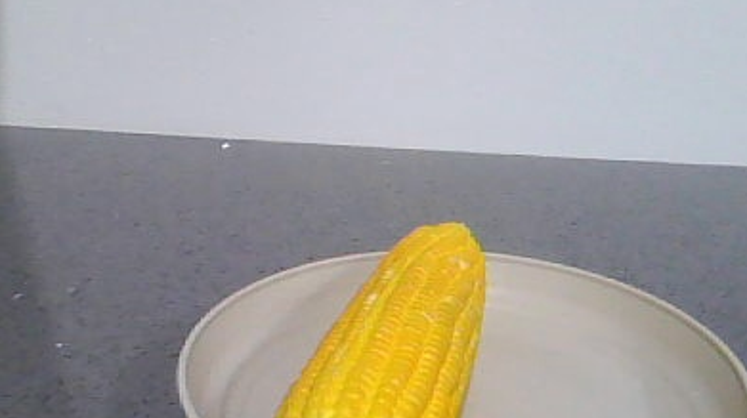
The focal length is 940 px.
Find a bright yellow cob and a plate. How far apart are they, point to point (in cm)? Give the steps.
Bright yellow cob: pixel (371, 405), depth ≈ 27.0 cm
Plate: pixel (614, 409), depth ≈ 32.4 cm
Difference in the image plane ≈ 8.0 cm
Depth difference = 32.4 - 27.0 = 5.4 cm
Straight-line distance = √(difference in the image plane² + depth difference²) = √(8.0² + 5.4²) = 9.7 cm
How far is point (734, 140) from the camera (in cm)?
64.2
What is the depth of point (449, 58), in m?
0.62
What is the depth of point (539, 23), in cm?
61.1
